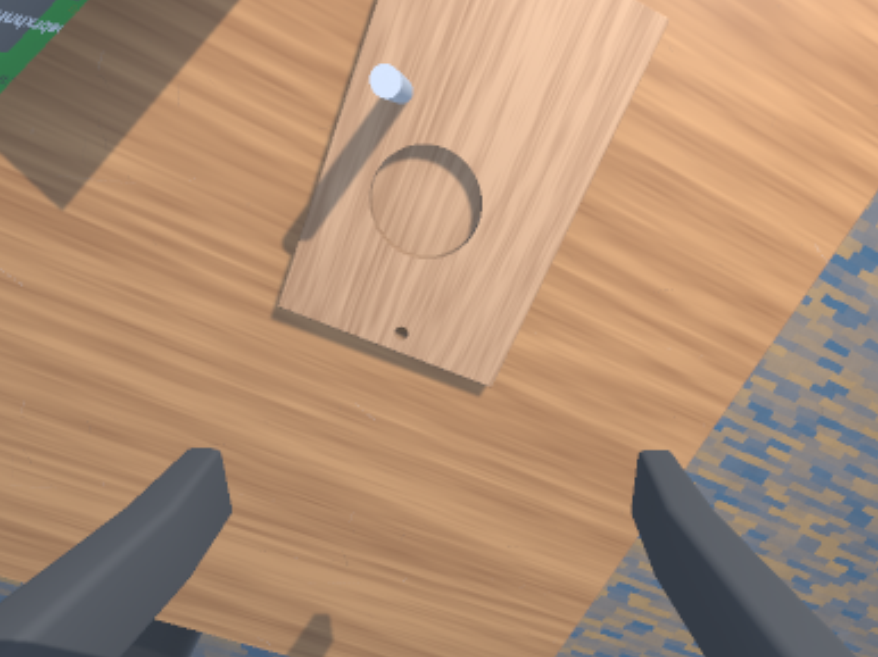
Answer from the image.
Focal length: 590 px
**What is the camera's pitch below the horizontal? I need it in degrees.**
Approximately 71 degrees

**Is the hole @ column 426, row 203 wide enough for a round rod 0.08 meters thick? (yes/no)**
No

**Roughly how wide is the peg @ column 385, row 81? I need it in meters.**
Approximately 0.01 meters

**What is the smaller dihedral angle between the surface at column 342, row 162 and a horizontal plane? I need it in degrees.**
Approximately 0 degrees

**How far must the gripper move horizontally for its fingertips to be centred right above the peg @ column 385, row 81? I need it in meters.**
Approximately 0.08 meters

